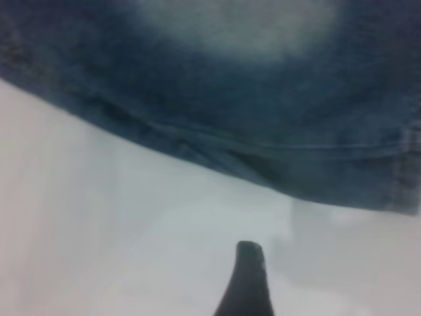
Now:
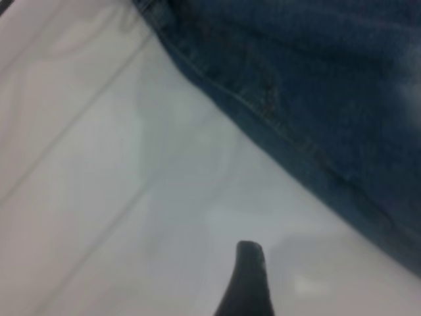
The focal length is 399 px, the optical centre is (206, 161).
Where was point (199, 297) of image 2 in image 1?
[29, 240]
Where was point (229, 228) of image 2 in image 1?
[37, 172]
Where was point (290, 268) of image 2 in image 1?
[93, 189]
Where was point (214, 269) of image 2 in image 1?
[34, 212]
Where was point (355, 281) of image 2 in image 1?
[142, 181]
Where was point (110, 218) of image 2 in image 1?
out of view
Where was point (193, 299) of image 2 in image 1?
[24, 243]
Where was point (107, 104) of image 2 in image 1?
out of view
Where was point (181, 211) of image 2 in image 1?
out of view
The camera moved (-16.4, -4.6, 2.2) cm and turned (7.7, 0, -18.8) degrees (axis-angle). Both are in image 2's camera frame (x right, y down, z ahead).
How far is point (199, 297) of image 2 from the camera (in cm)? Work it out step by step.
Match in image 1: (29, 240)
Lens distortion: small
Without the rotation = (29, 240) rotated by (-7.7, 0, 18.8) degrees = (-1, 233)
Shift in x = -1 − 199 = -200 px
Pixels from centre = -1 − 206 = -207 px
Depth = (focal length × move right − pixels from centre × move ahead) / shift = (399 × (-16.4) − (-207) × 2.2) / (-200) = (-6543.6 − (-455.4)) / (-200) = -6088.2 / (-200) = 30.4 cm
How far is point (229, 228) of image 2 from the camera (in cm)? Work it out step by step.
Match in image 1: (37, 172)
Lens distortion: small
Without the rotation = (37, 172) rotated by (-7.7, 0, 18.8) degrees = (33, 170)
Shift in x = 33 − 229 = -196 px
Pixels from centre = 33 − 206 = -173 px
Depth = (focal length × move right − pixels from centre × move ahead) / shift = (399 × (-16.4) − (-173) × 2.2) / (-196) = (-6543.6 − (-380.6)) / (-196) = -6163 / (-196) = 31.4 cm
